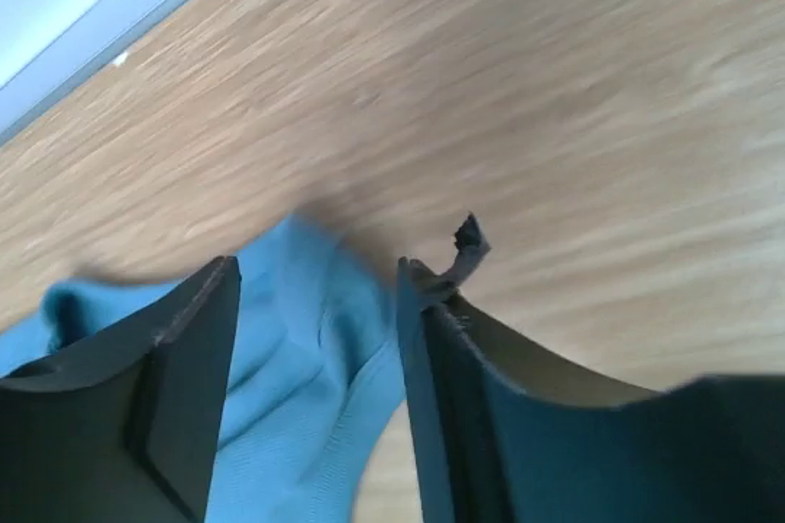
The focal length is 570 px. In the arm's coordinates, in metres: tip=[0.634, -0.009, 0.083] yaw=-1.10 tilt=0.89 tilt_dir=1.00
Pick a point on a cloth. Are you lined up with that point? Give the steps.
Cloth: pixel (315, 390)
Going straight down, the gripper lands at: (405, 234)
Gap right in the picture ≈ -0.038 m
Gap up in the picture ≈ -0.068 m
Picture right, in the arm's axes = (cos(yaw), sin(yaw)) = (cos(-1.10), sin(-1.10)) = (0.454, -0.891)
Picture up, in the arm's axes = (-sin(yaw), cos(yaw)) = (0.891, 0.454)
Move = gap right × picture right + gap up × picture up = -0.038 × (0.454, -0.891) + (-0.068) × (0.891, 0.454) = (-0.078, 0.003) m
Target = tip + move = (0.634, -0.009) + (-0.078, 0.003) = (0.556, -0.006) m
Length of the move = √((-0.078)² + 0.003²) = 0.078 m
Lined up (within 0.02 m)? 0.078 ≥ 0.02, so no
